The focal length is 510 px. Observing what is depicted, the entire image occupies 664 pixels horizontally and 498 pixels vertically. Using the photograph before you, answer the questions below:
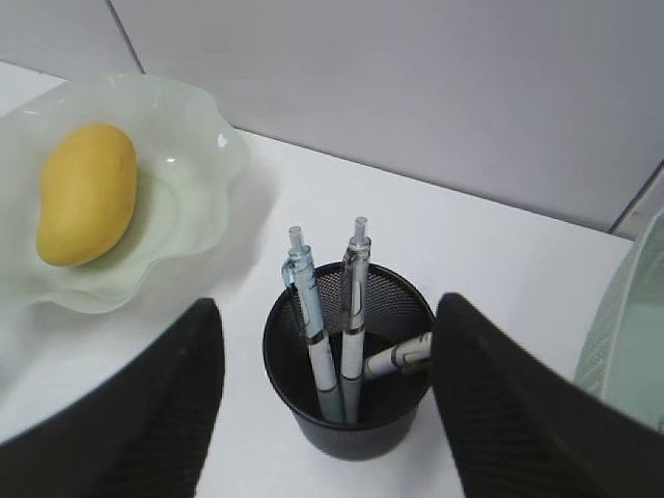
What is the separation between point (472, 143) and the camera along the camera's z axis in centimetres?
35.8

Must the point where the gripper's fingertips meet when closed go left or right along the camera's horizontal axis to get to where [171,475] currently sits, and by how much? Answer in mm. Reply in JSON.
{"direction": "left", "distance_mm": 26}

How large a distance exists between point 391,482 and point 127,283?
0.724 feet

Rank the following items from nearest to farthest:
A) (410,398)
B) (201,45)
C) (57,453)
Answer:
(57,453) < (410,398) < (201,45)

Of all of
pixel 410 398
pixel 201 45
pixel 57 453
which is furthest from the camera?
pixel 201 45

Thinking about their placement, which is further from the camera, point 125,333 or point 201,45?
point 201,45

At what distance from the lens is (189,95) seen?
0.41 meters

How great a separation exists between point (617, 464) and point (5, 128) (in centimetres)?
46.8

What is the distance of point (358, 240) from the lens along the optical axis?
0.24 meters

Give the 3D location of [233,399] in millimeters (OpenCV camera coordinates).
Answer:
(-61, 103, 309)

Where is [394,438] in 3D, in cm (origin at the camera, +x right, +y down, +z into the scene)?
(3.1, 10.7, 26.2)

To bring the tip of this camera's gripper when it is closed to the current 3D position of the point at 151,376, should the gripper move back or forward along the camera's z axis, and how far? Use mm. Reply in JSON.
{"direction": "back", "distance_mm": 37}

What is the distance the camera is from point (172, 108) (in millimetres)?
416

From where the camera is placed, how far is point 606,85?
0.922ft

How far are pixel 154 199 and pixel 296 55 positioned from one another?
16.4 centimetres

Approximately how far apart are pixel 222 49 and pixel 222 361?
321 millimetres

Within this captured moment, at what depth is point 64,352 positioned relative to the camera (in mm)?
331

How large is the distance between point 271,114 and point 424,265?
0.600ft

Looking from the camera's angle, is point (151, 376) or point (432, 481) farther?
point (432, 481)

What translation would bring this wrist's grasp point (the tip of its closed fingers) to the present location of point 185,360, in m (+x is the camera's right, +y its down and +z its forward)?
(-0.026, -0.002, -0.029)

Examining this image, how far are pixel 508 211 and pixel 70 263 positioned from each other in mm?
318

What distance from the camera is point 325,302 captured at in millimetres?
273

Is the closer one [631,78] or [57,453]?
[57,453]

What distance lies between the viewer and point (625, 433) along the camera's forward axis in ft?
0.22

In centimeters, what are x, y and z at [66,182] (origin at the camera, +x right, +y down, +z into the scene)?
(-18.9, -3.4, 36.2)

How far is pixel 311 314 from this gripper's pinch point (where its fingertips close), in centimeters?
11.6

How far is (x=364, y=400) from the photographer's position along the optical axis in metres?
0.29
